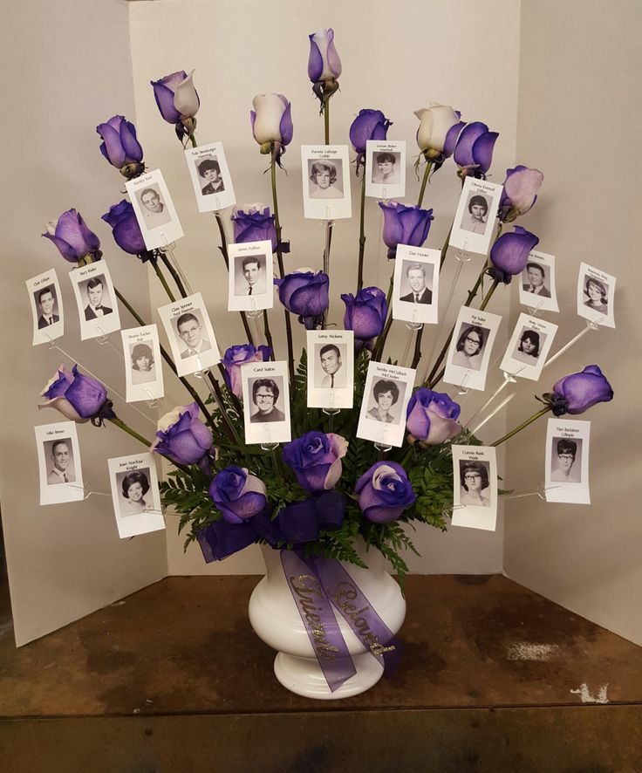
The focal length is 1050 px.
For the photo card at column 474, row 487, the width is 4 centimetres.
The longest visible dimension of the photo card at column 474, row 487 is 8 centimetres.
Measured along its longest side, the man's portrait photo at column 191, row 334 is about 4 centimetres.
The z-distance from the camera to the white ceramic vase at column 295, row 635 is 106 centimetres.
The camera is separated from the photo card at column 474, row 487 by 99 centimetres.
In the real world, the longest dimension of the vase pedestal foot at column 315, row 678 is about 11 centimetres.
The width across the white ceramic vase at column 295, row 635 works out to 15 centimetres.
